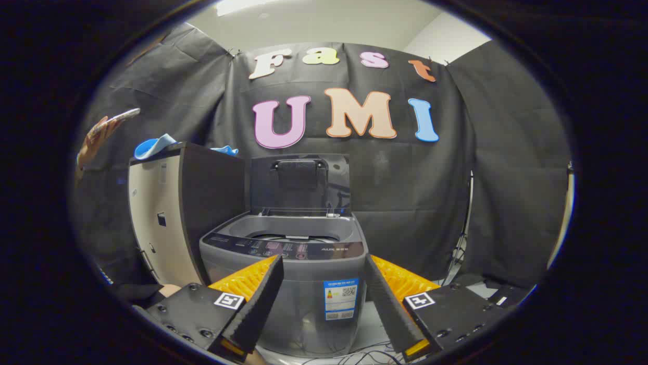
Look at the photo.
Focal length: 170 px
The z-distance from the camera to the spot at (x=343, y=307) is 24.2 centimeters.
The estimated depth of the cabinet at pixel (x=184, y=204) from the camera is 24.9 centimeters.
The washing machine at pixel (x=298, y=278) appears at a camera distance of 23.2 centimeters.
